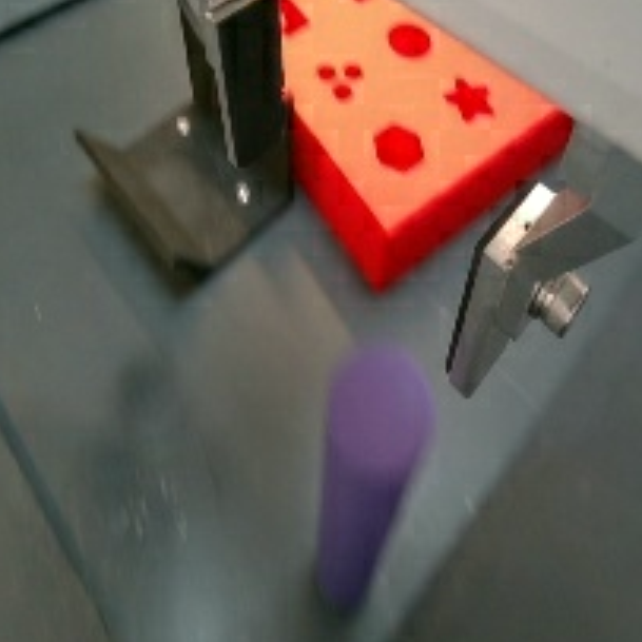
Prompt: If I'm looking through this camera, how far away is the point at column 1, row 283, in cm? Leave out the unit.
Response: 33.9

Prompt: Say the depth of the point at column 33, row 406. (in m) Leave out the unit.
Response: 0.301

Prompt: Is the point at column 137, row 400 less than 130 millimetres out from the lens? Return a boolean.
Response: false

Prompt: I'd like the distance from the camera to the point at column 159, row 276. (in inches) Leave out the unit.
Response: 13.6

